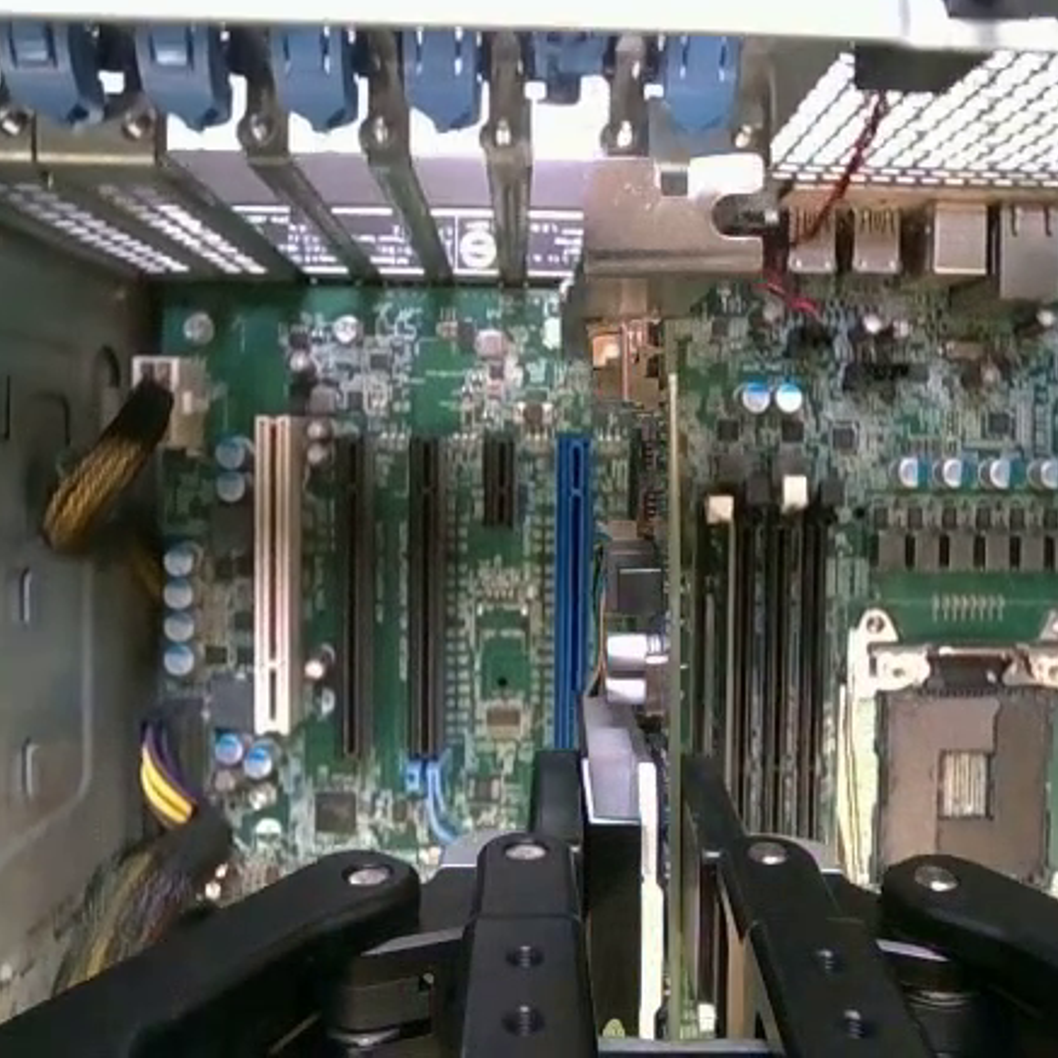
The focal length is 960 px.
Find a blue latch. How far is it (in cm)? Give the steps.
Position in the image: (313, 73)
Edges: (277, 79), (354, 79)
Size in pixels = 354 - 277 = 77 px
Physical size: about 1.2 cm
Distance from the camera = focal length * physical size / size in pixels = 960 * 1.2 / 77 = 15.0 cm
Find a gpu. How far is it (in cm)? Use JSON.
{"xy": [650, 696], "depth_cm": 14.8}
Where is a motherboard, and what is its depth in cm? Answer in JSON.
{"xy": [991, 456], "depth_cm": 27.5}
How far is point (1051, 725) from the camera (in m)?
0.275
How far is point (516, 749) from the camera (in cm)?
27.2
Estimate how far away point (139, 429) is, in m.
0.207
